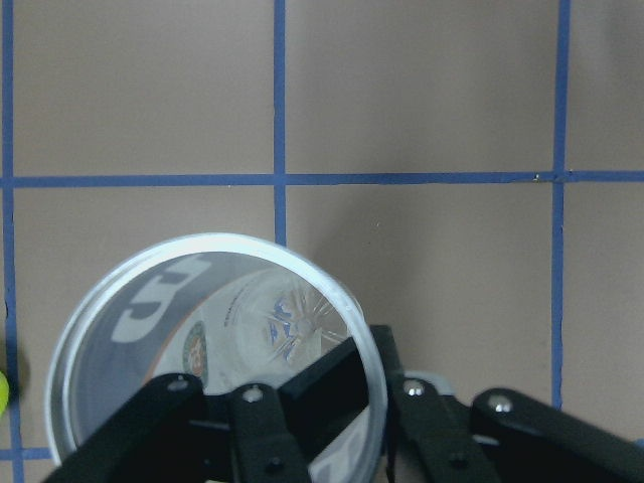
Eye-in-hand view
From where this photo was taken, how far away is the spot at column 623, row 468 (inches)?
3.4 inches
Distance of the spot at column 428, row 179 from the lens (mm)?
411 millimetres
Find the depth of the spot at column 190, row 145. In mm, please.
410 millimetres
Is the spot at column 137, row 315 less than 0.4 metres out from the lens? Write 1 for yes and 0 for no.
1
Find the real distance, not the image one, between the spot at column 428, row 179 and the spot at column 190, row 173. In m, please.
0.207 metres
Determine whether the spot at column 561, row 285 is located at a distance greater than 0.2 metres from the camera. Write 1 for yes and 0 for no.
1
